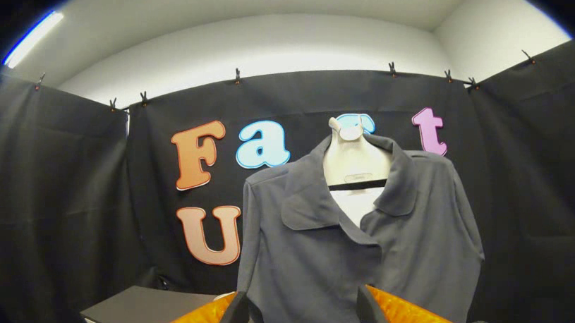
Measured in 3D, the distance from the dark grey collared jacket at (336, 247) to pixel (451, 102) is 52.5 inches.
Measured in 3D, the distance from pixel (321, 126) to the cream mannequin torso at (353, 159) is 27.1 inches.
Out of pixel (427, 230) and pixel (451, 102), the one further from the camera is pixel (451, 102).
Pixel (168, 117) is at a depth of 44.2 inches.
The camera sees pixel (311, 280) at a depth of 12.9 inches.
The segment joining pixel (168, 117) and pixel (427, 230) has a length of 50.6 inches.
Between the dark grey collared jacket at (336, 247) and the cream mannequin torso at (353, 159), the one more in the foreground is the dark grey collared jacket.
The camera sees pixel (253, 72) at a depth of 47.5 inches.
